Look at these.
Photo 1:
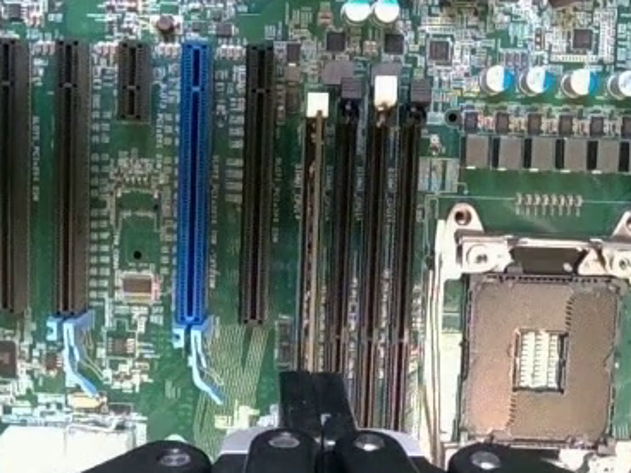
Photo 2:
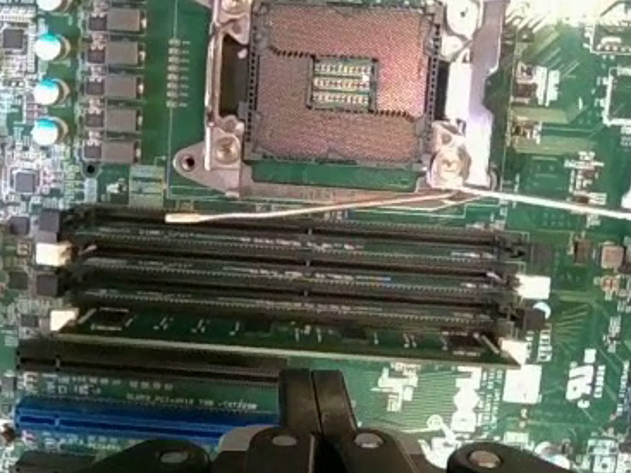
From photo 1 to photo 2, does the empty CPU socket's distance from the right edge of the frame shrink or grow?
Grow
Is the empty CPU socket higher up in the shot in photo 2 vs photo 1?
Yes
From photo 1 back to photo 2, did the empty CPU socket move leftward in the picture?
Yes
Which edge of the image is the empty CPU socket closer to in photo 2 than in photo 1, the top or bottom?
Top
